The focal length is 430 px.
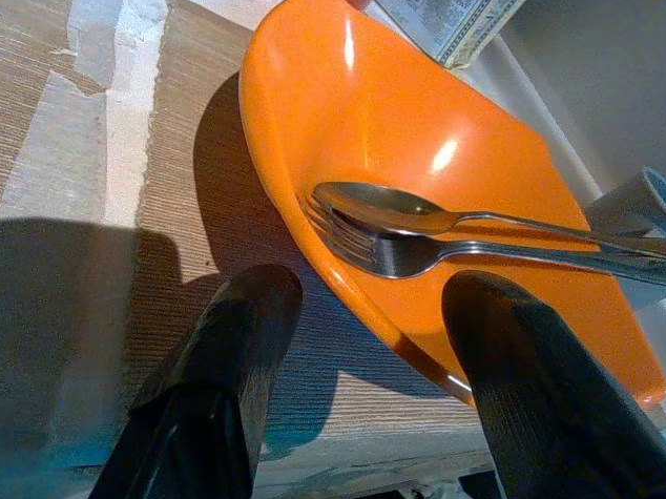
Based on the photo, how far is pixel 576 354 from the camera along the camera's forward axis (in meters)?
0.066

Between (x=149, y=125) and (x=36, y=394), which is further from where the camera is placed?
(x=149, y=125)

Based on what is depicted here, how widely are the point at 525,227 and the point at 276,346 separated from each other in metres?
0.172

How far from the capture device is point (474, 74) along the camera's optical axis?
45.7 centimetres

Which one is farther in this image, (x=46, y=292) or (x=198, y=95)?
(x=198, y=95)

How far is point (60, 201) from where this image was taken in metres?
0.125

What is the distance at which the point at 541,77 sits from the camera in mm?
445

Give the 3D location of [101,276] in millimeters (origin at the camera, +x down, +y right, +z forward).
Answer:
(8, -66, 121)

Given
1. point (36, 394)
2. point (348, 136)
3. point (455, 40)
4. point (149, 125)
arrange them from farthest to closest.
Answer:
point (455, 40) → point (348, 136) → point (149, 125) → point (36, 394)

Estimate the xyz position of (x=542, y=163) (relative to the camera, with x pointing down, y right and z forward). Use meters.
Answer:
(-0.049, 0.119, 0.240)

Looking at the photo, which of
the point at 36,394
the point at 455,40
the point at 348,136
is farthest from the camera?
the point at 455,40

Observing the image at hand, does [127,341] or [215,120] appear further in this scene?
[215,120]

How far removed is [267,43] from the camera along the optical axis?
137mm

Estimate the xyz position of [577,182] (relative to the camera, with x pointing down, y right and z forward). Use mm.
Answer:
(-61, 222, 383)

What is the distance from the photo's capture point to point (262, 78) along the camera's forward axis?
12.8cm

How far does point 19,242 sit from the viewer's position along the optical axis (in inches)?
4.48

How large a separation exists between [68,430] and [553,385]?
10.4cm

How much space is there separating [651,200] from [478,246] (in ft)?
0.467

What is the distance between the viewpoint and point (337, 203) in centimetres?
17.7

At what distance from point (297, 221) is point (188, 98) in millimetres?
102

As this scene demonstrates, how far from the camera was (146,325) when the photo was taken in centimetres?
12.0

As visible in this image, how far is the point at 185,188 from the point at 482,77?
1.372 feet
